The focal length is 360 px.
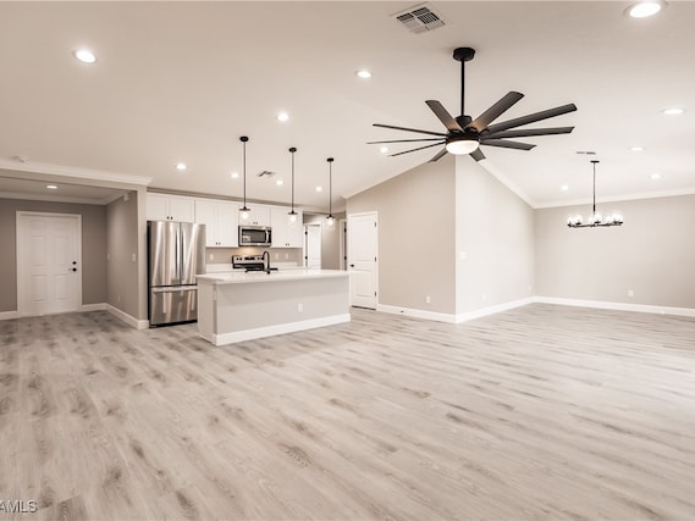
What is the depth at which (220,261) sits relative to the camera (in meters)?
7.72

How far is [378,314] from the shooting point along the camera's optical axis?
288 inches

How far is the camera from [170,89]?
147 inches

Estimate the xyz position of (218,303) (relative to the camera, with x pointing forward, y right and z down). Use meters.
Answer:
(4.89, -1.77, 0.59)

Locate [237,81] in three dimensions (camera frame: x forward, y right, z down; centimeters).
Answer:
(369, -113, -185)

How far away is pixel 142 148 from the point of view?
4997mm

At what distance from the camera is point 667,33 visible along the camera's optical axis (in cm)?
256

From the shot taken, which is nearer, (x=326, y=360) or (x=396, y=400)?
(x=396, y=400)

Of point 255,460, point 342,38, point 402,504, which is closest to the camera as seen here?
point 402,504

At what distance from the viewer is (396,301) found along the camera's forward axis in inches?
288

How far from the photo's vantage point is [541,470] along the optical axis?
2127 mm

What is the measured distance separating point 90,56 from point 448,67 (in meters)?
3.16

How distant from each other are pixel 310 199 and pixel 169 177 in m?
3.16

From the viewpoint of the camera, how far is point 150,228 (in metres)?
6.09

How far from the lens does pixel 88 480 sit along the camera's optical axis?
79.3 inches

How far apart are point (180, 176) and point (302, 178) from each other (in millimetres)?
2162

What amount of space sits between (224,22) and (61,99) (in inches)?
87.7

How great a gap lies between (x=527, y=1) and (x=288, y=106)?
2728 mm

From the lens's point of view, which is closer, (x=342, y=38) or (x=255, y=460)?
(x=255, y=460)

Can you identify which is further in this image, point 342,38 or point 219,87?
point 219,87

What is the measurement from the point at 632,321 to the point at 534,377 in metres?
4.50

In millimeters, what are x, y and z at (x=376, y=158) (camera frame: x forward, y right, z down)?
(6328, 514, -1803)

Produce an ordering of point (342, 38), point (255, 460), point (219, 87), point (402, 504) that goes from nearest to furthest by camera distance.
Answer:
point (402, 504) < point (255, 460) < point (342, 38) < point (219, 87)
